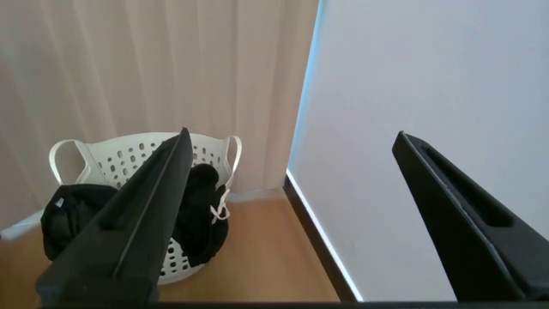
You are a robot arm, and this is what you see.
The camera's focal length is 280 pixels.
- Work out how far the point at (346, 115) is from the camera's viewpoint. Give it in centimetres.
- About 75.6 cm.
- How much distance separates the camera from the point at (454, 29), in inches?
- About 18.0 in.
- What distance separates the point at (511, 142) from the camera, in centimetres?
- About 39.1 cm.
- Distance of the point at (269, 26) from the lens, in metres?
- About 0.785 m.
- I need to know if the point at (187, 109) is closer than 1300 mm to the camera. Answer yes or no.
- Yes.
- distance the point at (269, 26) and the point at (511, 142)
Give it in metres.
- About 0.626 m.
